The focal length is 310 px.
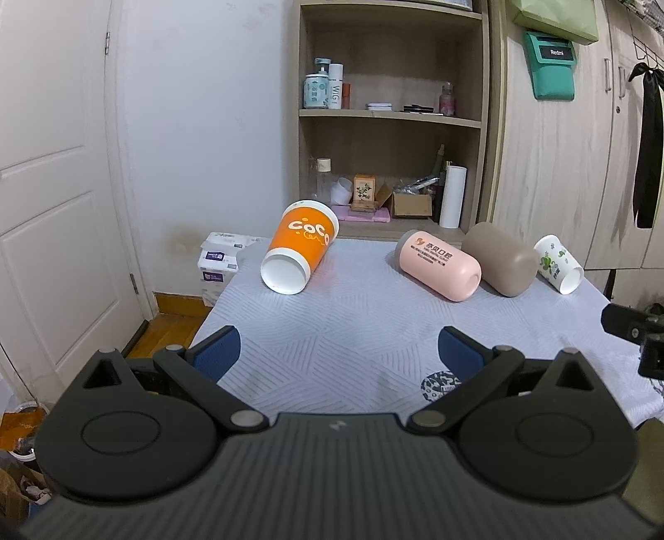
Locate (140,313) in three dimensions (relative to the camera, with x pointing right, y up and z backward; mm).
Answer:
(-984, -290, -1317)

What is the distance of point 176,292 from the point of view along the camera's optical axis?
141.6 centimetres

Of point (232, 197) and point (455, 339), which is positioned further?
point (232, 197)

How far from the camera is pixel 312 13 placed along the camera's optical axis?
2.147 ft

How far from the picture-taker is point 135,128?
3.485 ft

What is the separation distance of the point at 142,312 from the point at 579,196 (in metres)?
1.858

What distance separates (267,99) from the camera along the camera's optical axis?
1019mm

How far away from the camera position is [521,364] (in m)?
0.079

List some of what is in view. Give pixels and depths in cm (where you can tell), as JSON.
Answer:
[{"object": "white door", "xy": [54, 187]}, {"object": "pink cup", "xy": [440, 264], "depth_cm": 36.9}, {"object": "pale patterned cloth", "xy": [353, 332], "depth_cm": 32.1}, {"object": "taupe cup", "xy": [500, 258], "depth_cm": 37.1}]

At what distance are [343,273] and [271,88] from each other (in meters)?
0.886

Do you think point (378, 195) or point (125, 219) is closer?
point (378, 195)

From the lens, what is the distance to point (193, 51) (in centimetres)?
93.3

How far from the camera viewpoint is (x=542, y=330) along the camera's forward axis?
1.029ft

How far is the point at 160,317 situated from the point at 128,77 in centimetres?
120.3

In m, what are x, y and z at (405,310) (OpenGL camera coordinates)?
(0.083, -0.066, -0.361)

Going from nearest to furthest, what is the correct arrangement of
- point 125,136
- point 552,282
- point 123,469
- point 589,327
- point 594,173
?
point 123,469
point 589,327
point 552,282
point 594,173
point 125,136

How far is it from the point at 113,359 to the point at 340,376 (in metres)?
0.216

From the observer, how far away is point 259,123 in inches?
41.74
